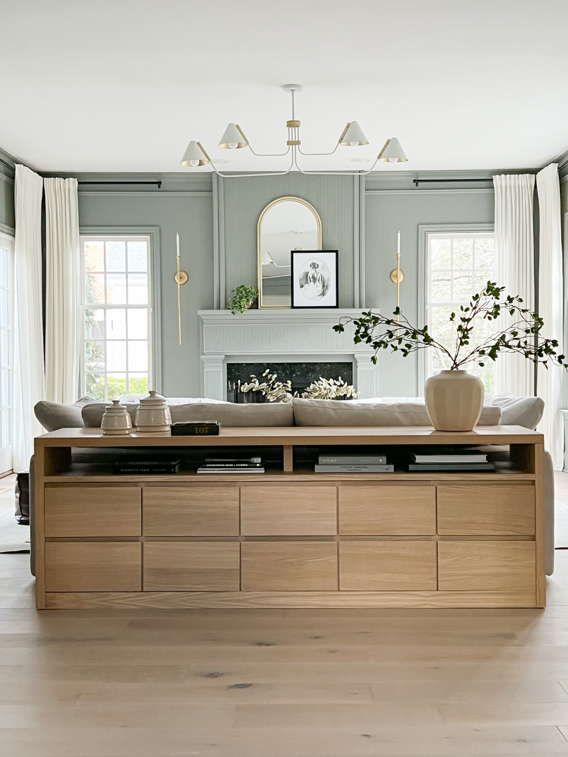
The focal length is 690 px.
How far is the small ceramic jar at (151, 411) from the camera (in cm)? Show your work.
Endpoints: (153, 390), (153, 432)
True span ≈ 16.7 cm
Apparent span = 432 - 390 = 42 px
Distance from the camera = focal length * true span / apparent span = 690 * 16.7 / 42 = 274.4 cm
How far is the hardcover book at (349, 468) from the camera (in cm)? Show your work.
Endpoints: (314, 469), (394, 468)
True span ≈ 31.0 cm
Apparent span = sqrt((394 - 314)^2 + (469 - 468)^2) = 80 px
Distance from the camera = focal length * true span / apparent span = 690 * 31.0 / 80 = 267.4 cm
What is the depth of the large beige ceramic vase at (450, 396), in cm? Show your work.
Endpoints: (454, 369), (454, 431)
True span ≈ 24.1 cm
Apparent span = 431 - 369 = 62 px
Distance from the camera = focal length * true span / apparent span = 690 * 24.1 / 62 = 268.2 cm
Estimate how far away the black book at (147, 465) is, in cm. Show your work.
Endpoints: (112, 464), (180, 464)
True span ≈ 26.9 cm
Apparent span = 180 - 112 = 68 px
Distance from the camera = focal length * true span / apparent span = 690 * 26.9 / 68 = 273.0 cm
